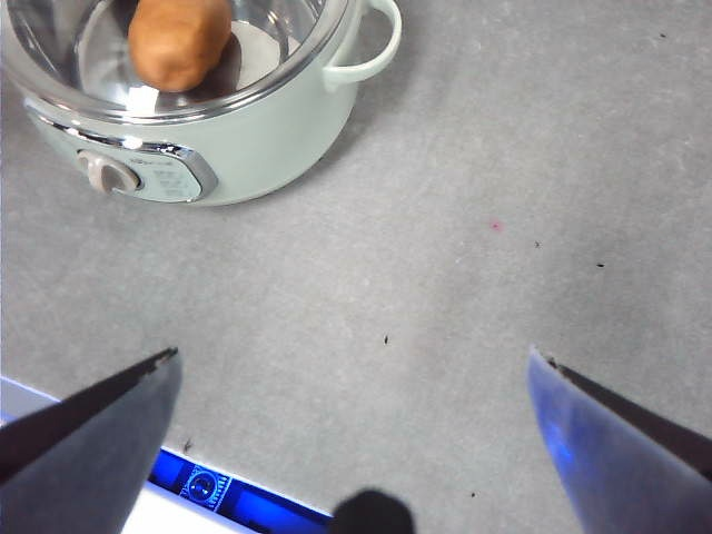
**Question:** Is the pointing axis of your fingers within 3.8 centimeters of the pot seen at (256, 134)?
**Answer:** no

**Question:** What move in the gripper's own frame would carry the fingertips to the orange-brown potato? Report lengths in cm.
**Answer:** 12.6 centimeters left, 9.0 centimeters up, 25.9 centimeters forward

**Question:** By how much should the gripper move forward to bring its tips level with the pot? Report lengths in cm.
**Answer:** 21.2 centimeters

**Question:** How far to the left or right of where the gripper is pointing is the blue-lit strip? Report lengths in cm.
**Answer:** 1.6 centimeters left

